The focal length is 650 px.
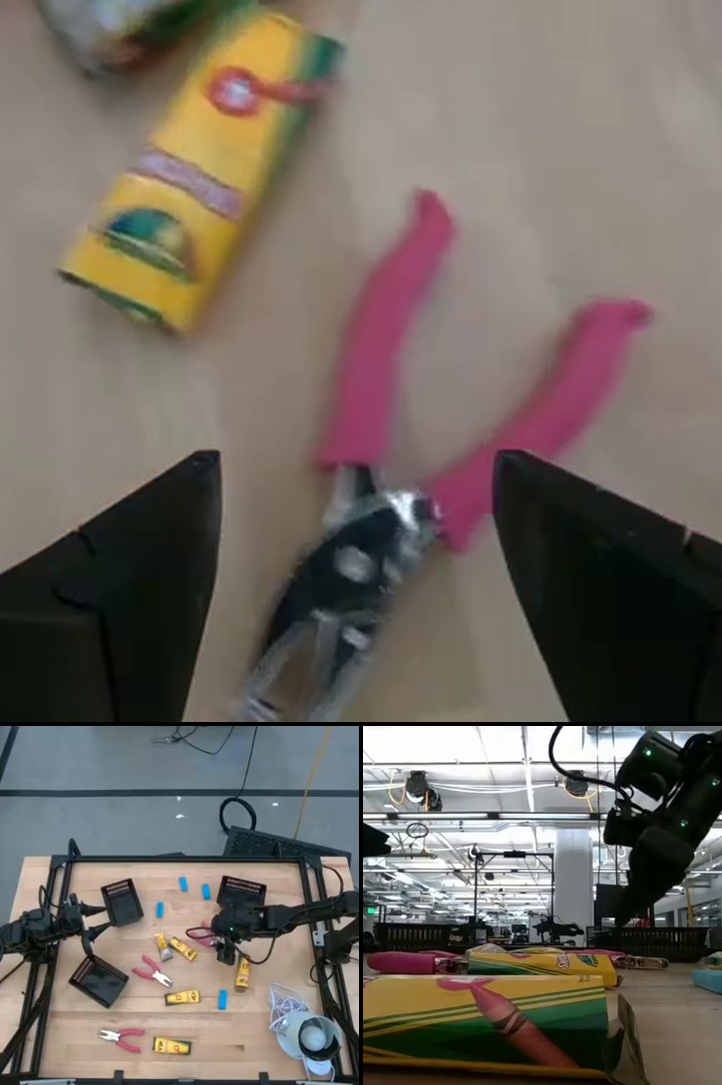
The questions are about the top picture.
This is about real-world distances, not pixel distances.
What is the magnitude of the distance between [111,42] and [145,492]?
0.141 m

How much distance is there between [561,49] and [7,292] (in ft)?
0.580

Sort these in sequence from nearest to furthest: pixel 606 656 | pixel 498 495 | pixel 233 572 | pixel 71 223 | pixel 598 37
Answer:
1. pixel 606 656
2. pixel 498 495
3. pixel 233 572
4. pixel 71 223
5. pixel 598 37

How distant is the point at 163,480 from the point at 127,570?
0.027 meters

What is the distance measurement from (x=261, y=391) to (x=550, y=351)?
0.251 ft

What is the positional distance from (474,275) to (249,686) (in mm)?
118

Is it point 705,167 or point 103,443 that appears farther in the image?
point 705,167

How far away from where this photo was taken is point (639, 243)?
7.38 inches

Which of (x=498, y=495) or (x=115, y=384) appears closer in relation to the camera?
(x=498, y=495)

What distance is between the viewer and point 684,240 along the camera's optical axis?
0.189 meters

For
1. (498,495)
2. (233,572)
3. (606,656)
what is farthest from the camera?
(233,572)

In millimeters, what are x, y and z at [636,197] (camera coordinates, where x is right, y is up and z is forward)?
(77, 46, 192)

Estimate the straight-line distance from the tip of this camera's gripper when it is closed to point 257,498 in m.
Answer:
0.059

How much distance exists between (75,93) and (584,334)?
0.160 meters

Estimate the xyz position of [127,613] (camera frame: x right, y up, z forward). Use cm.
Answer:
(-2.3, -2.5, 6.2)

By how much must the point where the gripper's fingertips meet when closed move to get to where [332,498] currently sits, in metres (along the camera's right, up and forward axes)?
(-0.007, -0.015, 0.053)

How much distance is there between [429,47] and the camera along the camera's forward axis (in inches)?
7.90

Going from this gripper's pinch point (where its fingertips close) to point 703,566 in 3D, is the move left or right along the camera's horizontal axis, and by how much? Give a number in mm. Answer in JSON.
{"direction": "right", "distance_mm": 35}

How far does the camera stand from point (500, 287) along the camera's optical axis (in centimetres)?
18.1

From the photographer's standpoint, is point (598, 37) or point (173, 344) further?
point (598, 37)

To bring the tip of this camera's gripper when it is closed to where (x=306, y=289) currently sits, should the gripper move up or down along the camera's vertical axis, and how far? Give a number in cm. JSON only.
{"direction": "up", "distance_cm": 3.9}

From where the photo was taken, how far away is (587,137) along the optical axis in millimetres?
196

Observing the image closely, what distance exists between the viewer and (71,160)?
182mm

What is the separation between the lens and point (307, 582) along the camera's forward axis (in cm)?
14.4

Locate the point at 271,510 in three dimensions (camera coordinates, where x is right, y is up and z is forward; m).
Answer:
(-0.022, -0.037, 0.160)

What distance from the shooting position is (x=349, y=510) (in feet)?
0.491

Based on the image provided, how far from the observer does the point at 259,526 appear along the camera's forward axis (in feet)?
0.521
